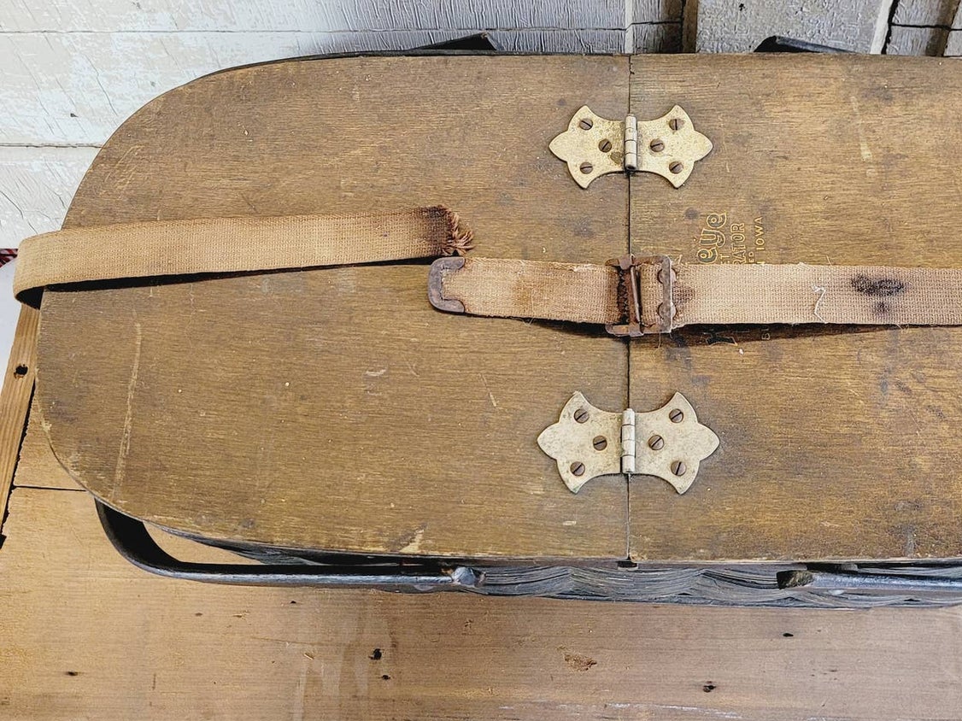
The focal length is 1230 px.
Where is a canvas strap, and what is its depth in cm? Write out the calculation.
Pixel: (232, 246)
Edge pixels: (17, 261), (466, 231)
Size in pixels = √((466 − 17)² + (261 − 231)²) = 450 px
True size ≈ 21.7 cm
Depth = focal length × true size ÷ size in pixels = 1230 × 21.7 ÷ 450 = 59.3 cm
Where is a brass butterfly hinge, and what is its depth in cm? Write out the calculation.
Pixel: (629, 442)
Edge pixels: (537, 442), (718, 442)
Size in pixels = 718 − 537 = 181 px
True size ≈ 8.4 cm
Depth = focal length × true size ÷ size in pixels = 1230 × 8.4 ÷ 181 = 57.1 cm
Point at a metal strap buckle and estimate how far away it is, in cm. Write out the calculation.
Pixel: (643, 296)
Edge pixels: (640, 337), (647, 256)
Size in pixels = √((647 − 640)² + (337 − 256)²) = 81 px
True size ≈ 3.8 cm
Depth = focal length × true size ÷ size in pixels = 1230 × 3.8 ÷ 81 = 57.7 cm
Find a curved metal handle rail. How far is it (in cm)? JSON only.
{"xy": [458, 575], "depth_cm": 60.1}
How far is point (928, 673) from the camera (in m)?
0.769
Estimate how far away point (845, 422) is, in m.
0.573
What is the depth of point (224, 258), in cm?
59.4
